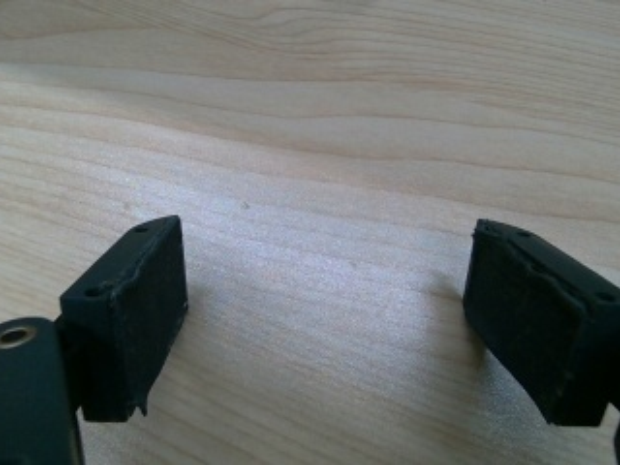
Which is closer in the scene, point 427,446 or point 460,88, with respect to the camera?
point 427,446

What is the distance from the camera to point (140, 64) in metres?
0.142

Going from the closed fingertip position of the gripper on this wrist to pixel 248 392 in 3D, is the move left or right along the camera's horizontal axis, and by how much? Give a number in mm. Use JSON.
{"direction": "left", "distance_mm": 18}

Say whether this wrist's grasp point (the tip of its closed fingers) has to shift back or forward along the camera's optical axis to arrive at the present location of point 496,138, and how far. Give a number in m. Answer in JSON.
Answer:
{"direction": "forward", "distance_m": 0.021}

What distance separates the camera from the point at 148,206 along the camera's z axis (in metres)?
0.116

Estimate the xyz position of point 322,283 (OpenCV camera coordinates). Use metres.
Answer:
(0.003, 0.013, 0.108)

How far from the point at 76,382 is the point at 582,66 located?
17.8 centimetres

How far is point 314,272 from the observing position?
0.109m

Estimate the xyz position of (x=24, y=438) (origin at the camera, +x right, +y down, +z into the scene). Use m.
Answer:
(-0.030, 0.022, 0.042)

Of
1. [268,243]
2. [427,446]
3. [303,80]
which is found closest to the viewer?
[427,446]

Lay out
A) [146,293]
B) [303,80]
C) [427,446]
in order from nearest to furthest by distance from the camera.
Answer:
[146,293], [427,446], [303,80]

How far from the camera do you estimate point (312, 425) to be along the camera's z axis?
0.092 meters

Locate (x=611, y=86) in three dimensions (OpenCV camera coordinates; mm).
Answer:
(102, -50, 147)

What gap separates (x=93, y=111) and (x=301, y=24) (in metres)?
0.080

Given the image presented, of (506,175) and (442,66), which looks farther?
(442,66)

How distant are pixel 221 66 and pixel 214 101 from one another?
16 millimetres

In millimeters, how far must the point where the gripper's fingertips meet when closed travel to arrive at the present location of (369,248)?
12

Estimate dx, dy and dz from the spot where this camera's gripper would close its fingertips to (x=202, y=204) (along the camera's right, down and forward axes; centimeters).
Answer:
(-3.4, -1.4, 0.4)

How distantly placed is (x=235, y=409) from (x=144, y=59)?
11.9cm

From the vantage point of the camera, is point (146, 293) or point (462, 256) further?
point (462, 256)

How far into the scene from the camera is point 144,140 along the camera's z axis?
0.127 meters

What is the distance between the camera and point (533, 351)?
0.072 meters

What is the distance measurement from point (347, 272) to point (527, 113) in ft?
0.275

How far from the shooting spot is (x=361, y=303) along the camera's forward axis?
10.6cm

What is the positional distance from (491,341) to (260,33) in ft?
0.417

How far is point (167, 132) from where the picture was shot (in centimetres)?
12.9

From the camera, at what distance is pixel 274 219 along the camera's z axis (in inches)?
4.56
